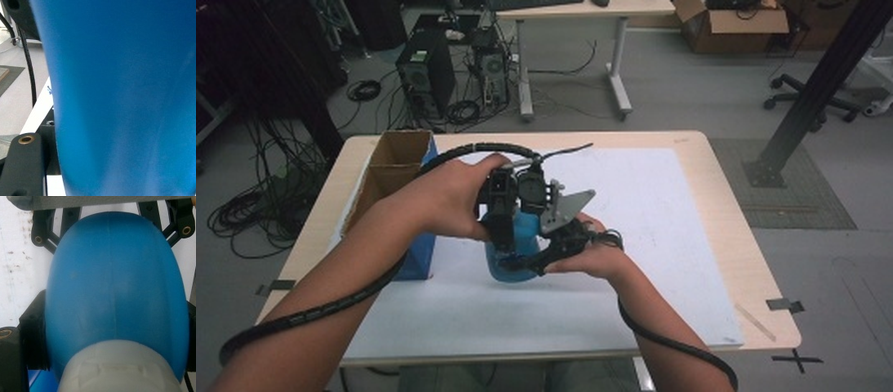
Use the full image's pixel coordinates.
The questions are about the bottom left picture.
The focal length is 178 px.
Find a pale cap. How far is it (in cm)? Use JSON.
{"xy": [121, 371], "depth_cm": 4.8}
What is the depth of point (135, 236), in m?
0.070
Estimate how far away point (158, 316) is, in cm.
6.4
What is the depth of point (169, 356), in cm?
6.4
